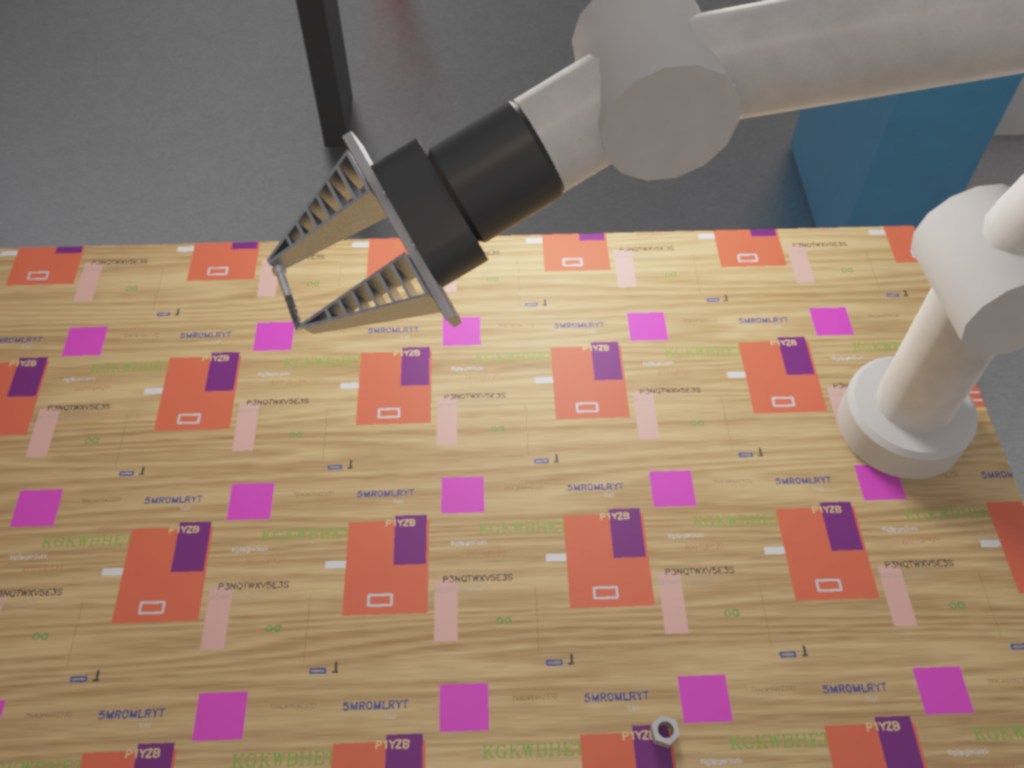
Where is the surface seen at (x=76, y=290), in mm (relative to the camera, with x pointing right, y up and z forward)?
(-378, 81, 826)

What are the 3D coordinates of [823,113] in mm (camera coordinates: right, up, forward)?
(677, 588, 2073)

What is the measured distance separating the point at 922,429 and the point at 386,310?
1.374 feet

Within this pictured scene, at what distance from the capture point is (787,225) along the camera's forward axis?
7.040 ft

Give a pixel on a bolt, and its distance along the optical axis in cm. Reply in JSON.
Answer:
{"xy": [286, 291], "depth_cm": 52.0}

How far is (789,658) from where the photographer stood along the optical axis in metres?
0.64

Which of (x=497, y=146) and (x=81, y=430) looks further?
(x=81, y=430)

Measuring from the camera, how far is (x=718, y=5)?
2650 millimetres

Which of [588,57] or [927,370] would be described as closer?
[588,57]

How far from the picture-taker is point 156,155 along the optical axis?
2279 mm

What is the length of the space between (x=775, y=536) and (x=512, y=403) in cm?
22.3

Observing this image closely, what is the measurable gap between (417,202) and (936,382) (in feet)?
1.26

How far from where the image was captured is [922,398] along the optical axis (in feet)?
2.19

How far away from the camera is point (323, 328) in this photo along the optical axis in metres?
0.52

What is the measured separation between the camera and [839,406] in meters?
0.75

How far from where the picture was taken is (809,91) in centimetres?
47.9

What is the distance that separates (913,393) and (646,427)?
194 millimetres

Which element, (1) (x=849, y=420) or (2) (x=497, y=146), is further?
(1) (x=849, y=420)
